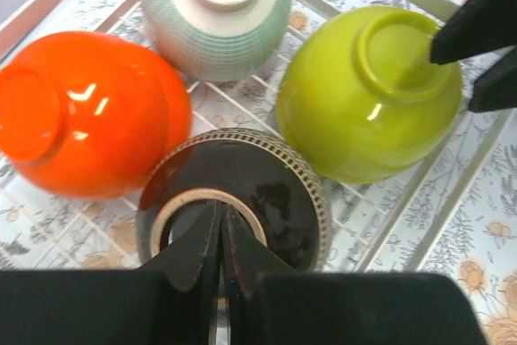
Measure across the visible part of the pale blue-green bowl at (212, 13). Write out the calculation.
Actual size ≈ 9.9 cm
Opposite edges: (145, 16), (288, 16)
Apparent size = 288 − 145 = 143 px
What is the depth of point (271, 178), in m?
0.161
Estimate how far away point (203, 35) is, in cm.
22.2
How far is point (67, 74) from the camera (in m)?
0.184
